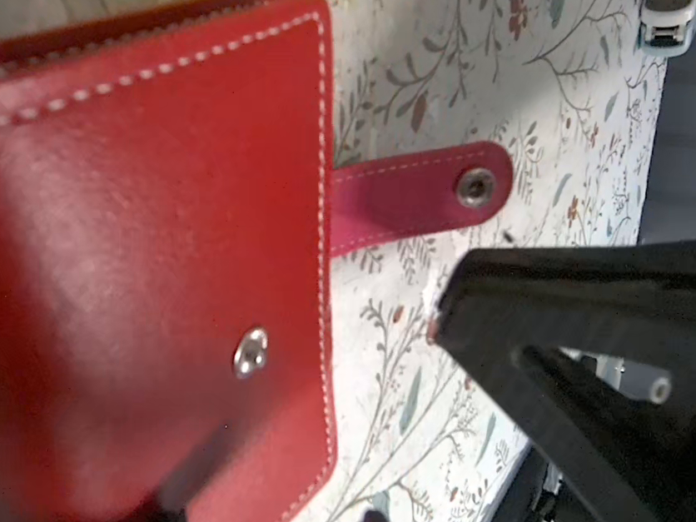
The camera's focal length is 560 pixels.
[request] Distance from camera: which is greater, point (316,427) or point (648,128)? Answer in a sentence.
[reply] Point (648,128) is more distant.
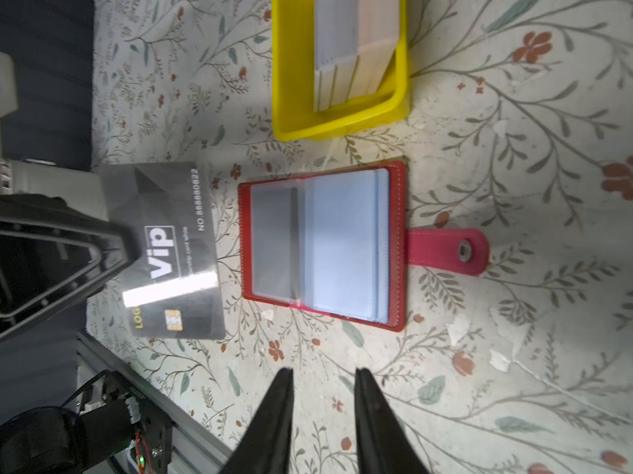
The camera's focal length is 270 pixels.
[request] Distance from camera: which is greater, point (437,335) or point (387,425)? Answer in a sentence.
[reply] Point (437,335) is more distant.
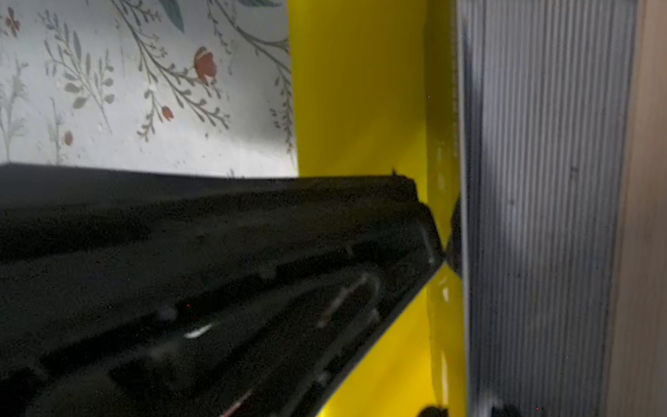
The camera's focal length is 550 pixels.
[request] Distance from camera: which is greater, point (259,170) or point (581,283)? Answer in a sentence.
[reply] Point (259,170) is more distant.
